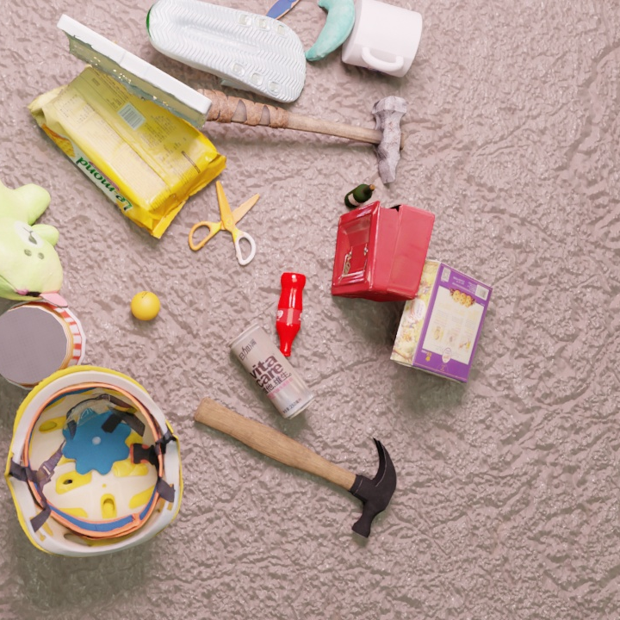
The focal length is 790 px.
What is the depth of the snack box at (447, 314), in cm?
110.5
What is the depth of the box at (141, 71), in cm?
97.9
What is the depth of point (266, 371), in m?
1.074
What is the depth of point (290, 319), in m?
1.109
